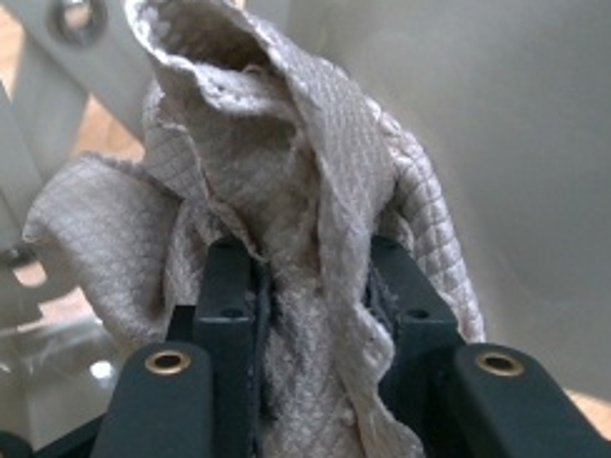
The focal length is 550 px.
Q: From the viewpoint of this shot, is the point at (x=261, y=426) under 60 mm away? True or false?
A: False.
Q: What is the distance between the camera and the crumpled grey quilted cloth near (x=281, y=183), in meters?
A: 0.090 m.
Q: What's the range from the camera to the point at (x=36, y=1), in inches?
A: 3.2 in.
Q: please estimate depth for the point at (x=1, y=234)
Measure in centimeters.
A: 9.6 cm.
